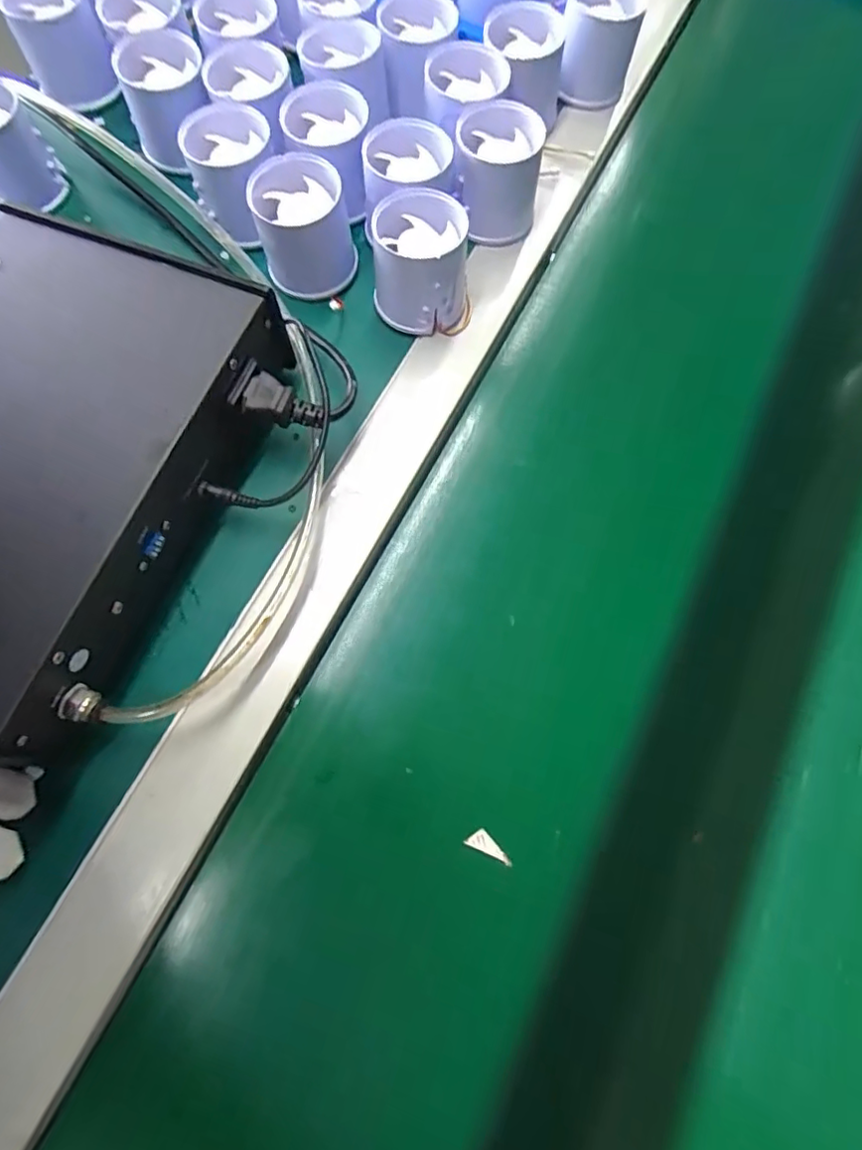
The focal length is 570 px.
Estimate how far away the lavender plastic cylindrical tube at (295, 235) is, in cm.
33.4
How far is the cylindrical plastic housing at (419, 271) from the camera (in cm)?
32.7
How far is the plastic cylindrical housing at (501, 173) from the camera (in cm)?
34.9
